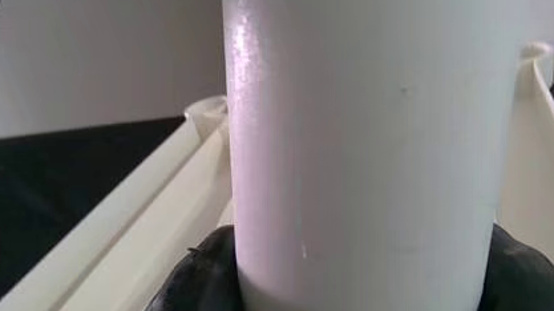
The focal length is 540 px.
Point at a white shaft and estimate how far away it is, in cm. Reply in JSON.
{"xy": [376, 1], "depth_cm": 5.8}
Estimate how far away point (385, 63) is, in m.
0.059
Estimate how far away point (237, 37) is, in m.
0.067
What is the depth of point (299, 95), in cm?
6.2
